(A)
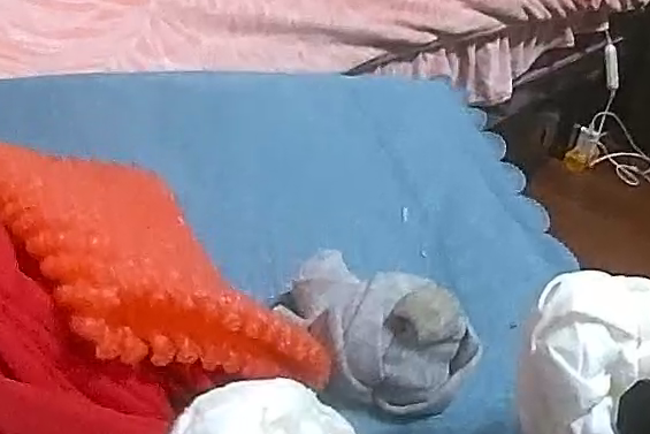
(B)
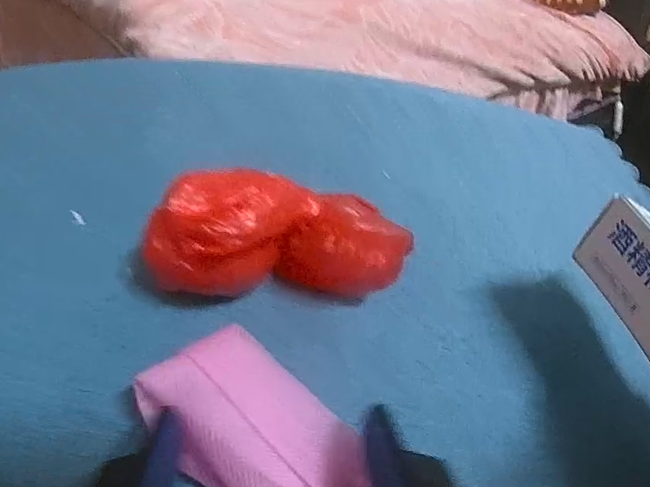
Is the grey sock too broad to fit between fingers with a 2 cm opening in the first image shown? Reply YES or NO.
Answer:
YES
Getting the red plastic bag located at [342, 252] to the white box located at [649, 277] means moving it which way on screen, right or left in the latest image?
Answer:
right
